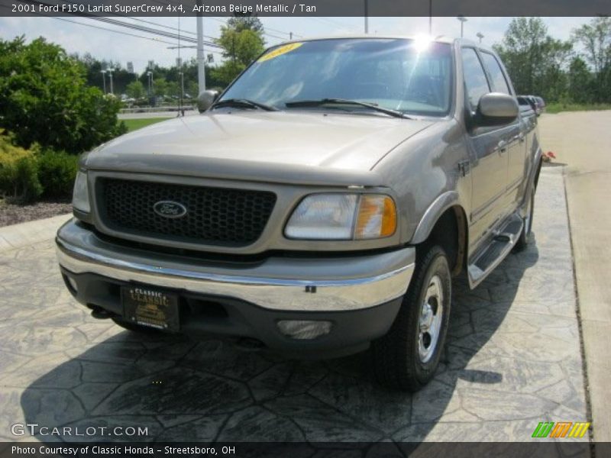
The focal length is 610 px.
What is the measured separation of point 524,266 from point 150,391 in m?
3.63

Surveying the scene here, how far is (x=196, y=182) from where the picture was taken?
8.58 feet

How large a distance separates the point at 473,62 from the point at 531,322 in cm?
185

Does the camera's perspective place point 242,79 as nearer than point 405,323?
No

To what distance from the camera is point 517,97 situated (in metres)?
5.96

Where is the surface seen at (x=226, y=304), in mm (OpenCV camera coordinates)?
(-327, 311, 2514)

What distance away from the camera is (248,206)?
8.40ft

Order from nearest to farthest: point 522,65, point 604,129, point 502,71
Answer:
point 502,71, point 604,129, point 522,65

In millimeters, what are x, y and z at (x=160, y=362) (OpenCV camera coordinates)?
(-837, 775, 3510)

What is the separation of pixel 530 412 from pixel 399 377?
0.67 meters

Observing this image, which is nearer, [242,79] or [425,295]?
[425,295]

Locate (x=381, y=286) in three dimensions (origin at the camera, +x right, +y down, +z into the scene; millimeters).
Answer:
(313, 238, 2504)

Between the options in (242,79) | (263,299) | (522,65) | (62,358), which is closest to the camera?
(263,299)

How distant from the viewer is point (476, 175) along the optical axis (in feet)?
11.7

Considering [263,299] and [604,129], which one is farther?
[604,129]

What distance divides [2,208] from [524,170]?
5726 mm

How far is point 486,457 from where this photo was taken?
262cm

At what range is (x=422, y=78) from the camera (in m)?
3.66

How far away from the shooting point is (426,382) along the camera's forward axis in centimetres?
314

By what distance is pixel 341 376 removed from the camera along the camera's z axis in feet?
11.0

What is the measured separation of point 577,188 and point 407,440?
808cm

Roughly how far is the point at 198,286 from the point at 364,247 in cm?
71

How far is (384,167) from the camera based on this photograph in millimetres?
2584
